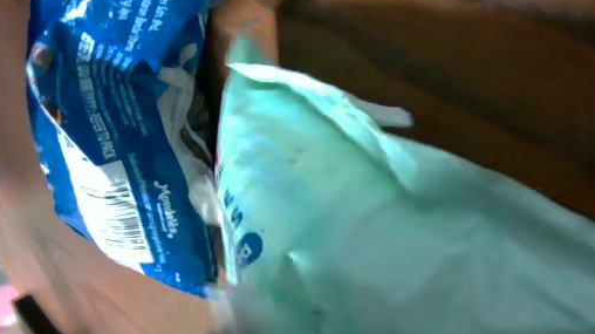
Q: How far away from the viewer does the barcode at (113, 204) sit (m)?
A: 0.10 metres
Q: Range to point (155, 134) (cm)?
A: 11 centimetres
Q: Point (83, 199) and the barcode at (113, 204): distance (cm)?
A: 1 centimetre
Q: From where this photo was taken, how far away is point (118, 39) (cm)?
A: 9 centimetres
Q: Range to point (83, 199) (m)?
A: 0.11 metres
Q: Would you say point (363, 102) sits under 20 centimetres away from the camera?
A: yes
